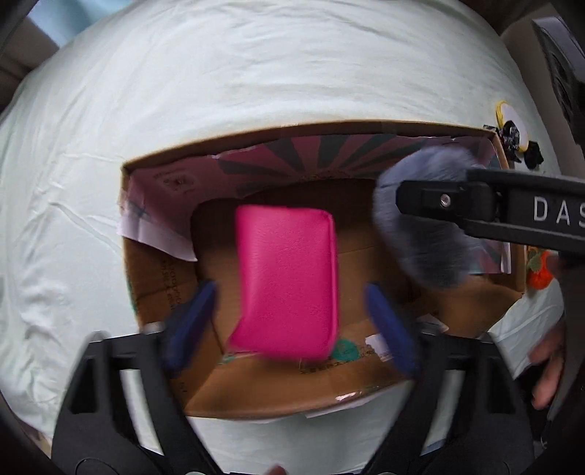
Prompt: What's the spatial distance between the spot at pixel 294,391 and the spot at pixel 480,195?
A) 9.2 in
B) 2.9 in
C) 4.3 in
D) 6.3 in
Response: D) 6.3 in

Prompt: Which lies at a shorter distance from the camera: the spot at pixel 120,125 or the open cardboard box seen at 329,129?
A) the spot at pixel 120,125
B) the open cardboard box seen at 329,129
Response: B) the open cardboard box seen at 329,129

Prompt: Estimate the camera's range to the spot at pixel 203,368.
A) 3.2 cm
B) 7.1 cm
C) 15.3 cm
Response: C) 15.3 cm

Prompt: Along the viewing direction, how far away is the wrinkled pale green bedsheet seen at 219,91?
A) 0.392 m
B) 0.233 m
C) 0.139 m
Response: B) 0.233 m

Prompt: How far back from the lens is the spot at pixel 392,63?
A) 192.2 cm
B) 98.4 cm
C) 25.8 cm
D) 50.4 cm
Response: C) 25.8 cm

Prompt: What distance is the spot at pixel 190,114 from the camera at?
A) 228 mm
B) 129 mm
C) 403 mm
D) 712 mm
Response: A) 228 mm

